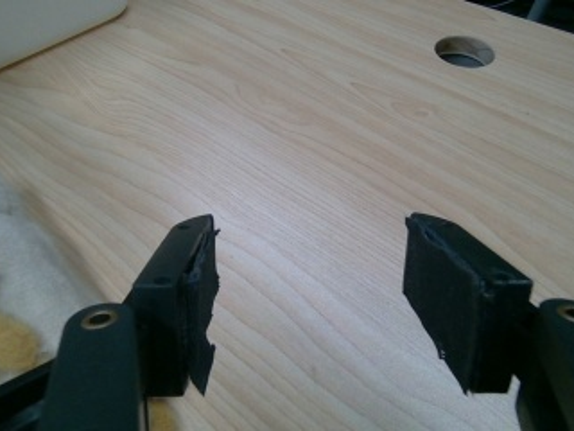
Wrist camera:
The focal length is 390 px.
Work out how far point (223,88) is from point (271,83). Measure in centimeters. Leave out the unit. 4.0
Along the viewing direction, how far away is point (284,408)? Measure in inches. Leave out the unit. 6.8
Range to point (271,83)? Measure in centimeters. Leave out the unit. 31.7
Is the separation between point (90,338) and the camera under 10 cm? Yes.
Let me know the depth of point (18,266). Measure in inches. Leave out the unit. 7.2
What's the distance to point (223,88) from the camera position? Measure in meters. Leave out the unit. 0.313
